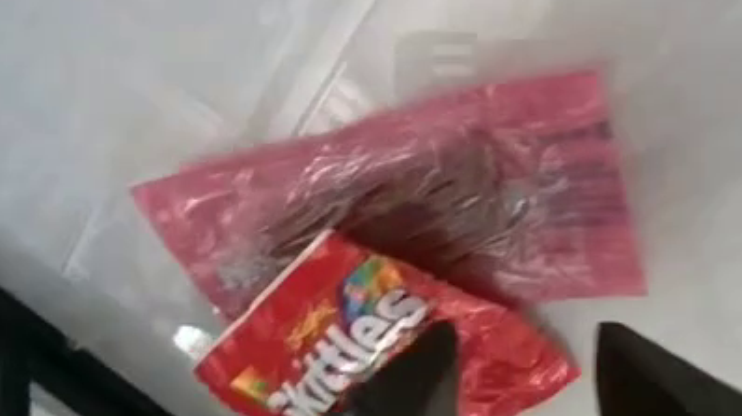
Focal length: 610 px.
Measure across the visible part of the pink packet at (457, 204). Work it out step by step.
Actual size ≈ 11.3 cm
Opposite edges: (169, 249), (623, 179)
Size in the image = √((623 - 169)² + (249 - 179)²) = 459 px
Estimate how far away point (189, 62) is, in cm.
13.8
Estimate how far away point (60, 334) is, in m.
0.19
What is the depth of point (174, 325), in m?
0.17
